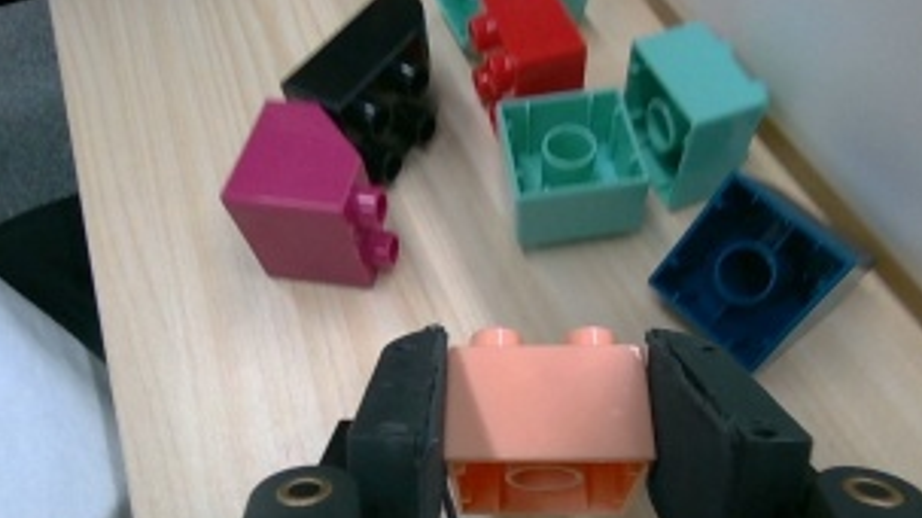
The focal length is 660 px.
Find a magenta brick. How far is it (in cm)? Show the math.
Position in the image: (302, 202)
Edge pixels: (252, 128), (363, 285)
Apparent size = √((363 − 252)² + (285 − 128)²) = 192 px
Actual size ≈ 4.4 cm
Distance = focal length × actual size ÷ apparent size = 660 × 4.4 ÷ 192 = 15.1 cm
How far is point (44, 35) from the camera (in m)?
1.20
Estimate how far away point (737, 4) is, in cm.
16.7
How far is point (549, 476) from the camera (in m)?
0.10
